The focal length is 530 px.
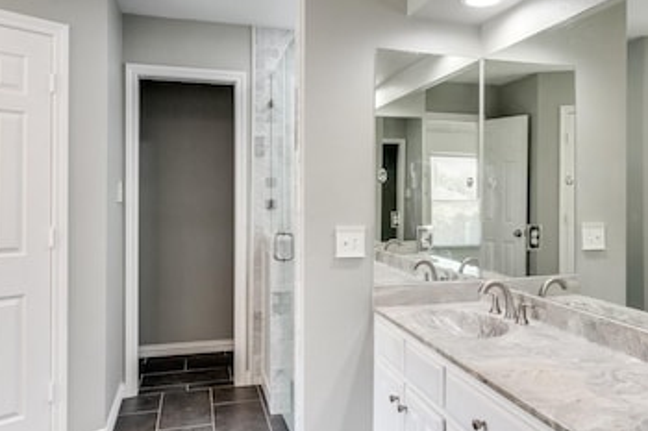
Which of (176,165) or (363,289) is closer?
(363,289)

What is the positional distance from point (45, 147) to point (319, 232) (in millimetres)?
1447

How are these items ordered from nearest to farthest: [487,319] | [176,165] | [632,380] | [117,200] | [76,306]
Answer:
[632,380]
[487,319]
[76,306]
[117,200]
[176,165]

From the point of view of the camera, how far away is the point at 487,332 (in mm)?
2128

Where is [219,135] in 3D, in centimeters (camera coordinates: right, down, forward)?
(-87, -69, 460)

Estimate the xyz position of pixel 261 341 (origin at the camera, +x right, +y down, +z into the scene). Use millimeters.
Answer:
(-417, 877, 3831)

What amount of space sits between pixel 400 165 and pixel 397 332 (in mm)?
820

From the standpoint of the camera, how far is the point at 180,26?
3639 mm

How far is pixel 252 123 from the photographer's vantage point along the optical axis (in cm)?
370

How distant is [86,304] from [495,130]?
7.43ft

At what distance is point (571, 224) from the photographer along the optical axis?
6.53 ft

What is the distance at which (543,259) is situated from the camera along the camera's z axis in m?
2.15

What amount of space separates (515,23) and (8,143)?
7.90ft

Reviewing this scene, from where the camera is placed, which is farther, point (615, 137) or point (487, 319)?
point (487, 319)

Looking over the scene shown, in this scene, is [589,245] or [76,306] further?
[76,306]

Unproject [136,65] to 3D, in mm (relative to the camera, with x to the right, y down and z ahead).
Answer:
(-1221, -996, 3572)

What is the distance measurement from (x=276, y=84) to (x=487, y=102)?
1753 millimetres

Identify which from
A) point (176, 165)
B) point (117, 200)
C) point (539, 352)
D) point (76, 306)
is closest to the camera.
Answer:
point (539, 352)

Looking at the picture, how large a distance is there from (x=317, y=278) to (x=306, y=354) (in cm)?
34

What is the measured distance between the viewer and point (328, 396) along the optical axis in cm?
246

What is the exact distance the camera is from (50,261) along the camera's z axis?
278 cm

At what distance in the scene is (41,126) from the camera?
8.92ft

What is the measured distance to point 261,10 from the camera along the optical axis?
335 centimetres
